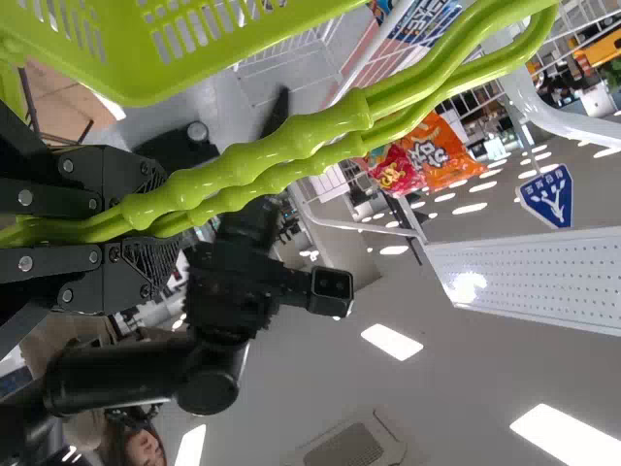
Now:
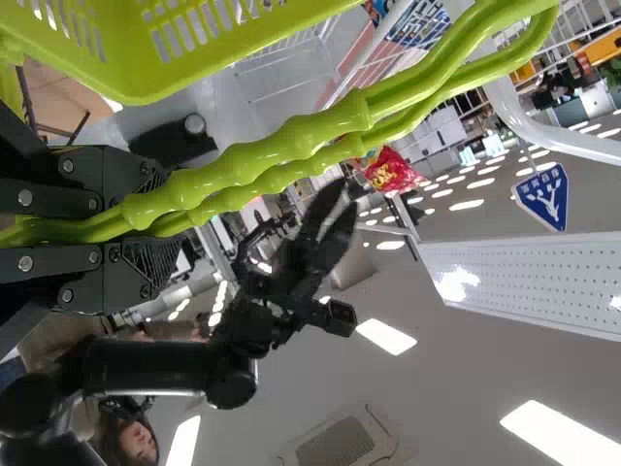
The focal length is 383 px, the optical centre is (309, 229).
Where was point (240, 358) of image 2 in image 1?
moved
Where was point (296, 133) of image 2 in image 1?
moved
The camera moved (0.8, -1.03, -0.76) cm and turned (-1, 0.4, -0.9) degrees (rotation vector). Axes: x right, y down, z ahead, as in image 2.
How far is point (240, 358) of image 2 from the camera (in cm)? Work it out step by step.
Match in image 1: it moved, so can't triangulate
Depth ≈ 47.6 cm
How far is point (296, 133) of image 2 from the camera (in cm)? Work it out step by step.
Match in image 1: it moved, so can't triangulate
Depth ≈ 12.6 cm
